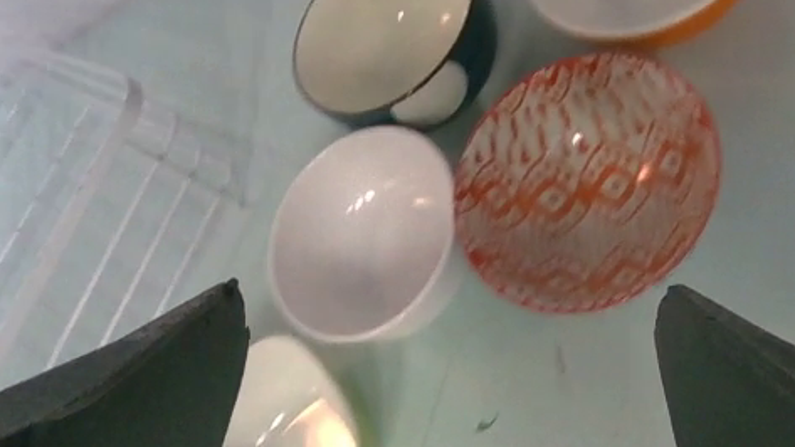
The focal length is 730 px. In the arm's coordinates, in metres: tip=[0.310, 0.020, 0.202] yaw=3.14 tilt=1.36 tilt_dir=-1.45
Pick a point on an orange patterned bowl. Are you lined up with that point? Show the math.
Orange patterned bowl: pixel (585, 175)
Going straight down, the gripper lands at: (671, 429)
Offset right in the picture ≈ -0.022 m
Offset up in the picture ≈ 0.118 m
Picture right, in the arm's axes = (cos(yaw), sin(yaw)) = (cos(3.14), sin(3.14)) = (-1.000, 0.002)
Picture up, in the arm's axes = (-sin(yaw), cos(yaw)) = (-0.002, -1.000)
Move = offset right × picture right + offset up × picture up = -0.022 × (-1.000, 0.002) + 0.118 × (-0.002, -1.000) = (0.022, -0.118) m
New position = tip + move = (0.310, 0.020) + (0.022, -0.118) = (0.332, -0.098) m
Length of the move = √(0.022² + (-0.118)²) = 0.120 m
Lined up (within 0.02 m)? 0.120 ≥ 0.02, so no
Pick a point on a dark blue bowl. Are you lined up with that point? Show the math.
Dark blue bowl: pixel (394, 51)
Going straight down, the gripper lands at: (671, 429)
Offset right in the picture ≈ -0.127 m
Offset up in the picture ≈ 0.223 m
Picture right, in the arm's axes = (cos(yaw), sin(yaw)) = (cos(3.14), sin(3.14)) = (-1.000, 0.002)
Picture up, in the arm's axes = (-sin(yaw), cos(yaw)) = (-0.002, -1.000)
Move = offset right × picture right + offset up × picture up = -0.127 × (-1.000, 0.002) + 0.223 × (-0.002, -1.000) = (0.127, -0.223) m
New position = tip + move = (0.310, 0.020) + (0.127, -0.223) = (0.437, -0.203) m
Length of the move = √(0.127² + (-0.223)²) = 0.257 m
Lined up (within 0.02 m)? 0.257 ≥ 0.02, so no
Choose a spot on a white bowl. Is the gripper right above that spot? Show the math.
White bowl: pixel (363, 256)
Going straight down, the gripper lands at: (671, 429)
Offset right in the picture ≈ -0.157 m
Offset up in the picture ≈ 0.106 m
Picture right, in the arm's axes = (cos(yaw), sin(yaw)) = (cos(3.14), sin(3.14)) = (-1.000, 0.002)
Picture up, in the arm's axes = (-sin(yaw), cos(yaw)) = (-0.002, -1.000)
Move = offset right × picture right + offset up × picture up = -0.157 × (-1.000, 0.002) + 0.106 × (-0.002, -1.000) = (0.157, -0.106) m
New position = tip + move = (0.310, 0.020) + (0.157, -0.106) = (0.467, -0.086) m
Length of the move = √(0.157² + (-0.106)²) = 0.189 m
Lined up (within 0.02 m)? 0.189 ≥ 0.02, so no
